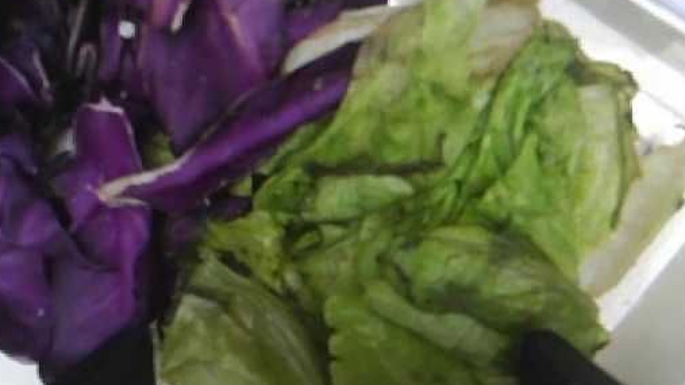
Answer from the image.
Operator: Which direction, right or left in the image, do you nudge the lettuce at x=443, y=261 to move it farther from the purple cabbage at x=54, y=99?
Robot: right
Operator: If the lettuce at x=443, y=261 and the purple cabbage at x=54, y=99 swapped places, which way would the lettuce at x=443, y=261 have to move across the image, right or left?
Robot: left
Operator: Cropping away the upper part of the picture bit by bit, which of the purple cabbage at x=54, y=99 or the lettuce at x=443, y=261 is the last to remain?
Robot: the lettuce
